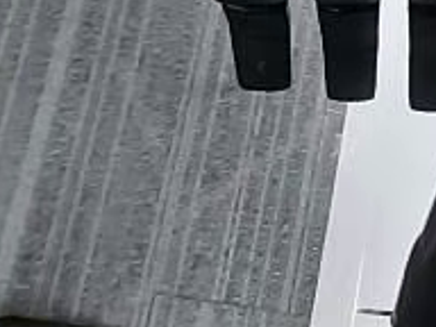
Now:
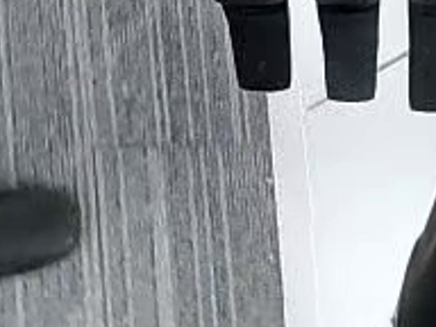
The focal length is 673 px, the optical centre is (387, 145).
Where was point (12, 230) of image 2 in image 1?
out of view
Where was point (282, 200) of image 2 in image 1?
out of view
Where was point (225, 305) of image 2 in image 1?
out of view
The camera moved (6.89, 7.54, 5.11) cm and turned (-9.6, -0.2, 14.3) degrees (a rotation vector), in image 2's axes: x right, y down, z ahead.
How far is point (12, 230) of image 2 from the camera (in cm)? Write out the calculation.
Same point in image 1: out of view, so can't triangulate
Depth by eye ≈ 51.5 cm
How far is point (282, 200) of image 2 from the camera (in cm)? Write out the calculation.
Same point in image 1: out of view, so can't triangulate
Depth by eye ≈ 62.3 cm
